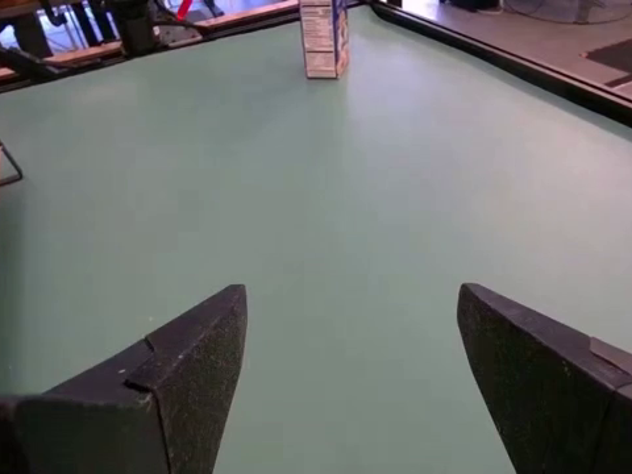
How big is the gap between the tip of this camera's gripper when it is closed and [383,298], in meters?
0.178

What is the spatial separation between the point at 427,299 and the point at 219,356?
213 millimetres

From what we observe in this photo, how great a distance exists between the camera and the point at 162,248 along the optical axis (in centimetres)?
34.3

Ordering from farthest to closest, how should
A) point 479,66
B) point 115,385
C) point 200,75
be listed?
point 200,75 → point 479,66 → point 115,385

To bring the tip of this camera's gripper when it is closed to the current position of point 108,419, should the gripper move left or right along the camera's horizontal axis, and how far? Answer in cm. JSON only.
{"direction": "left", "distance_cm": 3.5}

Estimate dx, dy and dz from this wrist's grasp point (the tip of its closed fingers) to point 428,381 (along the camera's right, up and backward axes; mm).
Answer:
(49, -61, -128)

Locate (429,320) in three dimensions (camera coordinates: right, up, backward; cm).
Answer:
(7.0, -5.1, -26.5)

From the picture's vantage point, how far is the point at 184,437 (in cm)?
7.0

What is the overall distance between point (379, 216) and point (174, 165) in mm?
218

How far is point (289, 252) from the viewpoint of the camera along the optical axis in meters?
0.324

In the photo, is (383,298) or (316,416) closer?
(316,416)

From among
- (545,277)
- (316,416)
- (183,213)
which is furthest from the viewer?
(183,213)

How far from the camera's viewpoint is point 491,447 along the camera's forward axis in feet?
0.685

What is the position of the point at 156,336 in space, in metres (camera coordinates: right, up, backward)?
(-0.028, -0.018, -0.077)

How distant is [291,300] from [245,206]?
4.50 inches

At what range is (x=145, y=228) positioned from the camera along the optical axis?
36.4cm

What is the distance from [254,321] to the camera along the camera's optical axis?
0.921 feet

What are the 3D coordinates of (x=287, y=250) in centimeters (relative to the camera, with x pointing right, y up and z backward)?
(-2.1, -1.0, -32.6)

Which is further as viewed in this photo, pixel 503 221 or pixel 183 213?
pixel 183 213

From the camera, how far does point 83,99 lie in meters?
0.580

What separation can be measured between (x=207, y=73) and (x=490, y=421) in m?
0.553

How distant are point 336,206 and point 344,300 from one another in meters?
0.098

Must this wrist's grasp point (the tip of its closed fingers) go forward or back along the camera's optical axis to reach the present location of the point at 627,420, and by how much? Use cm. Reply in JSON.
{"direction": "back", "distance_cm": 5.0}

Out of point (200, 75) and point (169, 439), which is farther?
point (200, 75)

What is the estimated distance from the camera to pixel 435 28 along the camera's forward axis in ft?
1.964

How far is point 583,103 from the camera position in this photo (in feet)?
1.404

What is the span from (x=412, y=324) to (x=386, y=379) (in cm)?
4.1
